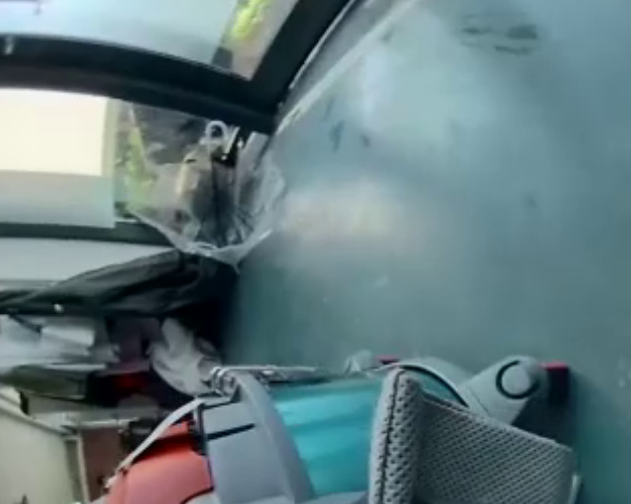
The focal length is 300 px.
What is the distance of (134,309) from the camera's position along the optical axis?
136.3cm

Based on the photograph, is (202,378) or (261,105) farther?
(202,378)

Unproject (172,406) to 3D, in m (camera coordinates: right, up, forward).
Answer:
(-0.872, -0.835, 1.606)

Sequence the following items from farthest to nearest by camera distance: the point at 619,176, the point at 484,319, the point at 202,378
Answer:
1. the point at 202,378
2. the point at 484,319
3. the point at 619,176

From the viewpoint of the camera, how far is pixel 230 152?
141.8 centimetres

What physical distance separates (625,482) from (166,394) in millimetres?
1960

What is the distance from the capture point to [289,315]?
0.925 meters

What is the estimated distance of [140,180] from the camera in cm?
165.6

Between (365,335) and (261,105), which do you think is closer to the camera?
(365,335)

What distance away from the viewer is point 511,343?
0.333 meters

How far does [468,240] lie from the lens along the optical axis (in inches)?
16.72

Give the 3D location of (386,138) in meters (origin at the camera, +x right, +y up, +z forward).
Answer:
(0.140, 0.246, 0.646)

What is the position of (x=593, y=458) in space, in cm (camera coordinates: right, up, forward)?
(31.1, -22.1, 19.7)

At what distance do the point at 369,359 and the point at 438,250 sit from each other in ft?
0.833

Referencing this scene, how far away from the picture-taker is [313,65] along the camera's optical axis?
1071 mm

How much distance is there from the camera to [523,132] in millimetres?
374

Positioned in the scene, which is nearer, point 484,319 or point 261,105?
point 484,319

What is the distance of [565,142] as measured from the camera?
317 mm

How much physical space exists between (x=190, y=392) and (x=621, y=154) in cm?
188.5

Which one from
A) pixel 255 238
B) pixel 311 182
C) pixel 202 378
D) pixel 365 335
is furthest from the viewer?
pixel 202 378

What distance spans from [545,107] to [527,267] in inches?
9.11

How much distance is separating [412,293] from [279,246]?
620 millimetres

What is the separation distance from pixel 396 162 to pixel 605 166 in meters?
0.385
